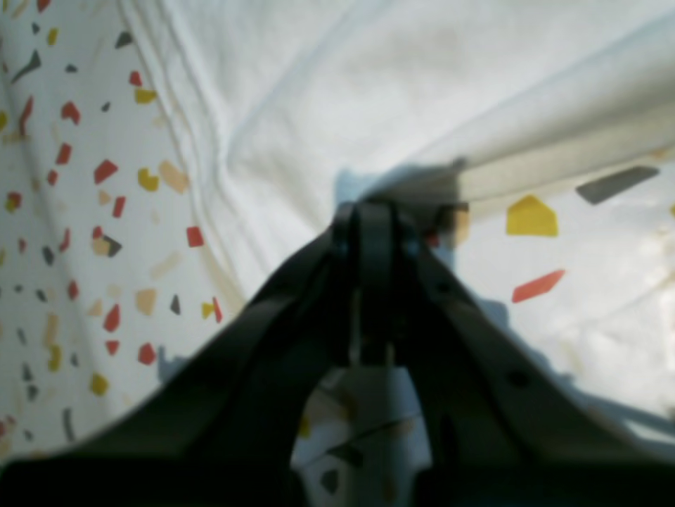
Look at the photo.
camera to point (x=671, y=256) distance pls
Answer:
approx. 8.7cm
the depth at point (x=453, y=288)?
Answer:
approx. 8.4cm
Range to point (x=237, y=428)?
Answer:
approx. 6.2cm
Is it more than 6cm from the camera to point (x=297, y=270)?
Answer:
yes
